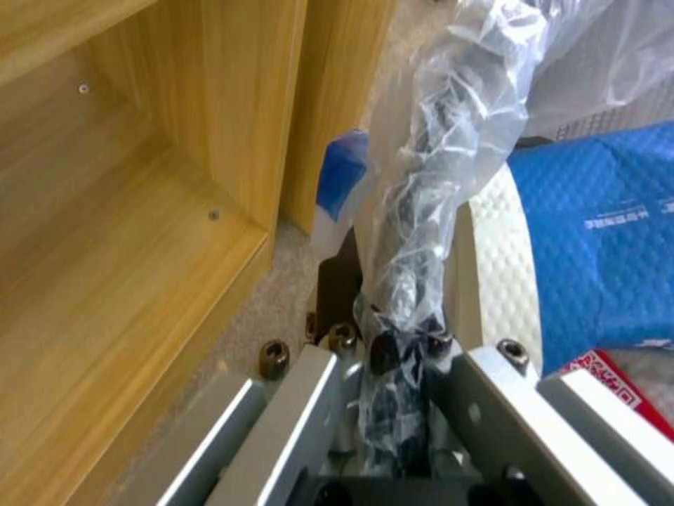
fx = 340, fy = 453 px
Between point (173, 40) and point (278, 46), what's closest to the camera? Reply in plain English. Point (278, 46) is in front.
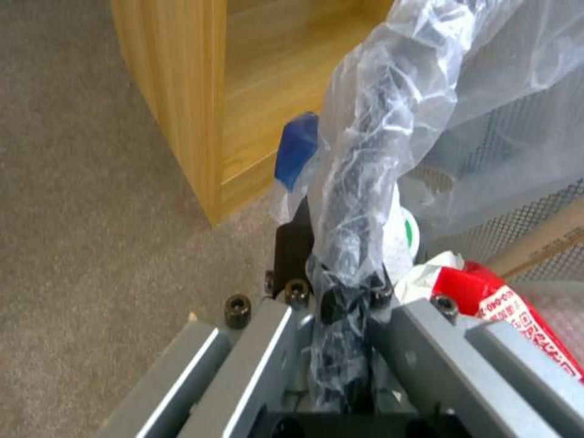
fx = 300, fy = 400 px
Between point (125, 61) and point (237, 231), what's closest to the camera? Reply in plain English. Point (237, 231) is in front.
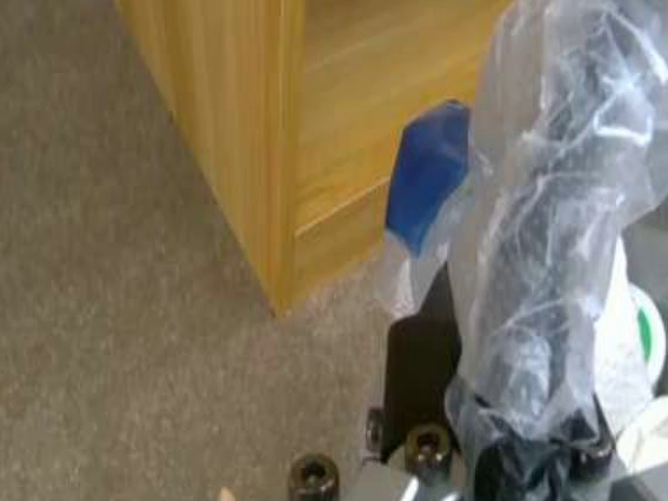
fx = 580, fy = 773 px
Between point (246, 39) and point (358, 45), what's closest to the camera? Reply in plain English. Point (246, 39) is in front.
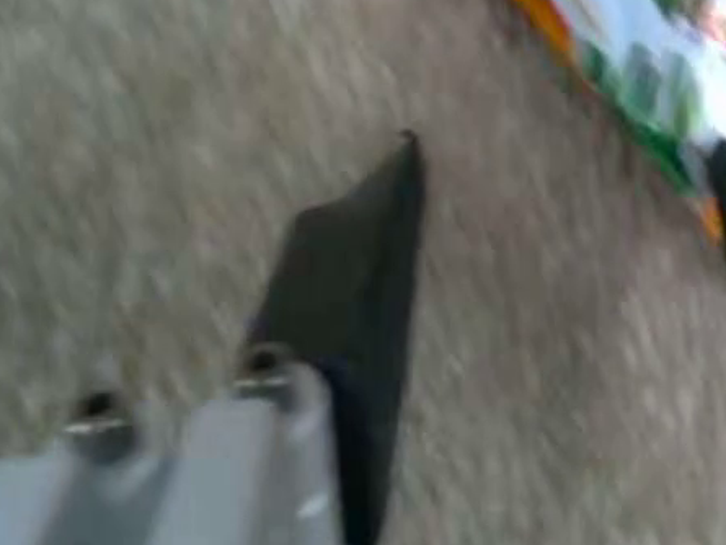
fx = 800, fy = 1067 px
Between point (322, 540) and point (165, 407), what's closest to the camera? Reply in plain English. Point (322, 540) is in front.
